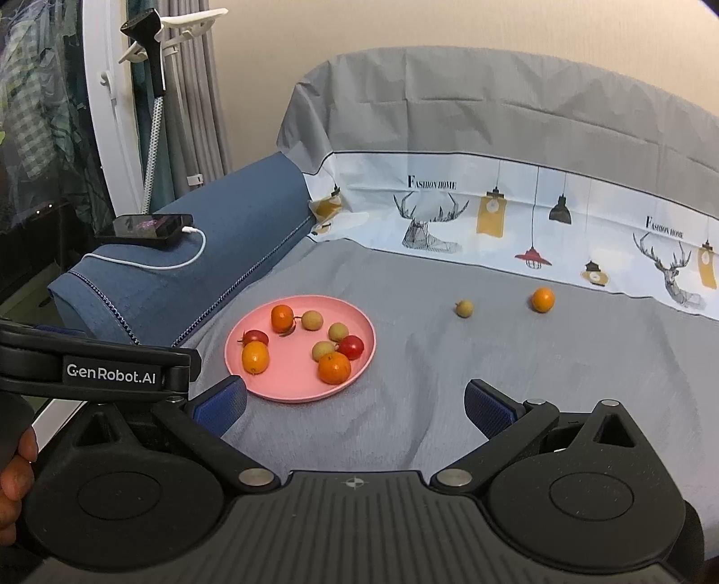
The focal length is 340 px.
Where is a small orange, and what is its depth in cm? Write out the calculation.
Pixel: (333, 365)
Opposite edges: (317, 368), (351, 368)
Apparent span = 351 - 317 = 34 px
True span ≈ 3.9 cm
Distance = focal length · true span / apparent span = 340 · 3.9 / 34 = 39.0 cm
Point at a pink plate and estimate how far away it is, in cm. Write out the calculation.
Pixel: (290, 380)
Opposite edges: (225, 360), (375, 338)
Apparent span = √((375 - 225)² + (360 - 338)²) = 152 px
True span ≈ 19.6 cm
Distance = focal length · true span / apparent span = 340 · 19.6 / 152 = 43.8 cm
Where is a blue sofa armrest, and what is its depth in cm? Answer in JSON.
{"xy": [253, 214], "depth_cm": 55.8}
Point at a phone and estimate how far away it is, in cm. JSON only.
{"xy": [130, 230], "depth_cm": 40.3}
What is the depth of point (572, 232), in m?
0.630
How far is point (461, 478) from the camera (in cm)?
5.7
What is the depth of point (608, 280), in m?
0.526
